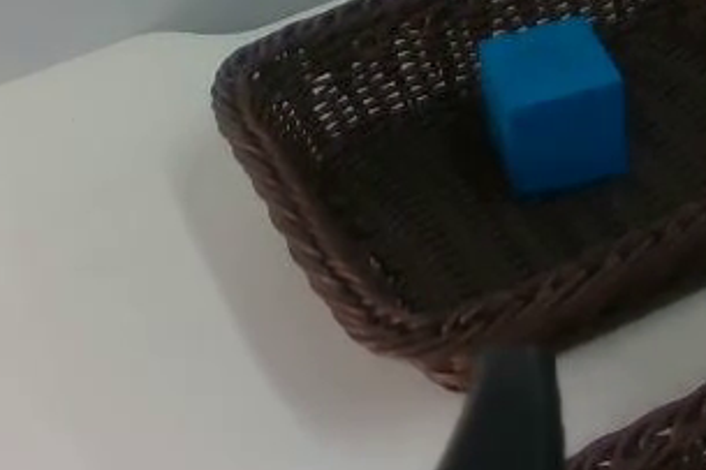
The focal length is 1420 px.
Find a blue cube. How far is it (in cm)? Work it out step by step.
Pixel: (554, 107)
Edges: (537, 23), (575, 188)
Size in the image = sqrt((575 - 537)^2 + (188 - 23)^2) = 169 px
Actual size: about 7.1 cm
Distance = focal length * actual size / size in the image = 1420 * 7.1 / 169 = 59.7 cm
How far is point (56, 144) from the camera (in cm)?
67.5
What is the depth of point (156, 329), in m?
0.585
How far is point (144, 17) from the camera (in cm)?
72.8
